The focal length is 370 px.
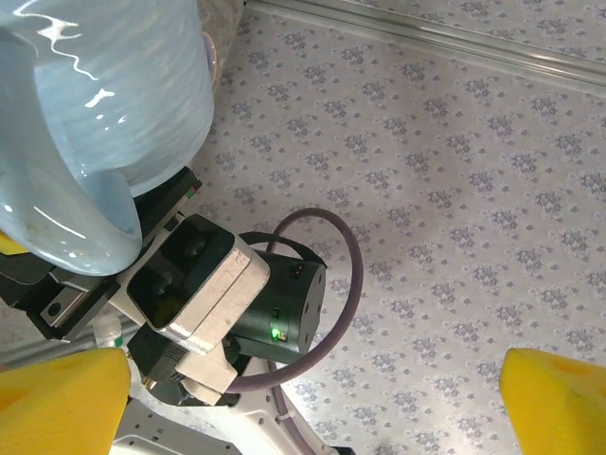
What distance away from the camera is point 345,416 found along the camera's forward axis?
0.760 metres

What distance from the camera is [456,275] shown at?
73.7cm

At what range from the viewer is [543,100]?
2.365ft

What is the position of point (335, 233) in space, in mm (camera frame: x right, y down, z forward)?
(58, 12, 773)

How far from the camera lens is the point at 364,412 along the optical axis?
755 mm

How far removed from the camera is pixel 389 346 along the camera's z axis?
75.2cm

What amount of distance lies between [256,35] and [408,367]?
2.531 ft

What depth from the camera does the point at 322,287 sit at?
25.1 cm

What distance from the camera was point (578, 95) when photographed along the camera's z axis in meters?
0.712

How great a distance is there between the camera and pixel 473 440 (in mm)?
723

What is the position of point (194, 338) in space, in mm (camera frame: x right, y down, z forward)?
(-40, 39, 130)

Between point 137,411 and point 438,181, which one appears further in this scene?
point 438,181

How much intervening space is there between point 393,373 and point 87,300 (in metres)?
0.695

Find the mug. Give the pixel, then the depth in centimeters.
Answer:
(105, 124), 11.1 centimeters

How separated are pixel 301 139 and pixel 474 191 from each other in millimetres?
368

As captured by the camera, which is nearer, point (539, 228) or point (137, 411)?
point (137, 411)

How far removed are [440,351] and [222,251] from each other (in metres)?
0.712
